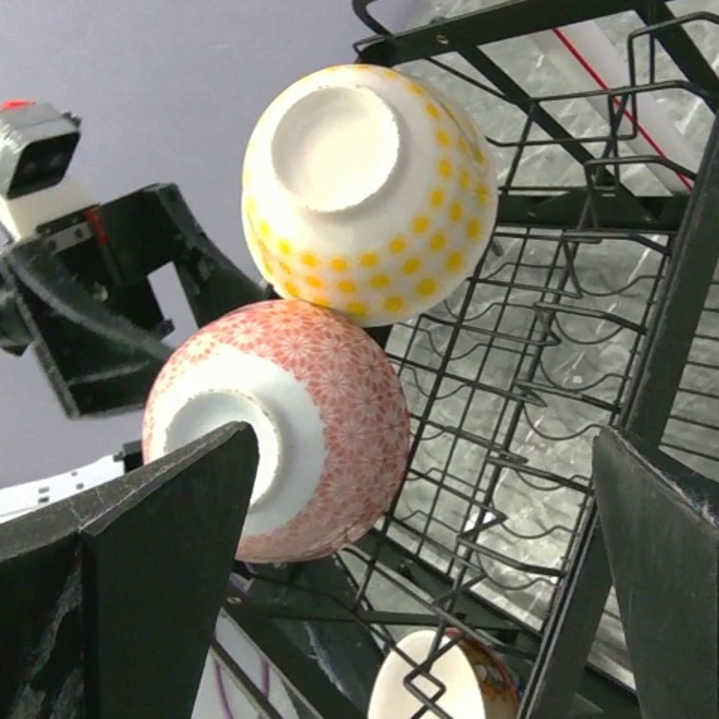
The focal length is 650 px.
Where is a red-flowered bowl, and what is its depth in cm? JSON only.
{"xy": [280, 370], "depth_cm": 24.5}
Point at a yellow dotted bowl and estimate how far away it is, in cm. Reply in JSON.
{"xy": [369, 168], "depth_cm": 24.4}
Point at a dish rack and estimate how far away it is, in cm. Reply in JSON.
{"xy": [691, 318], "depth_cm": 17.6}
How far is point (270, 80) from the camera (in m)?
0.778
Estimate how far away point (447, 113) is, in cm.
26.4
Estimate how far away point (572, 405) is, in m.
0.474
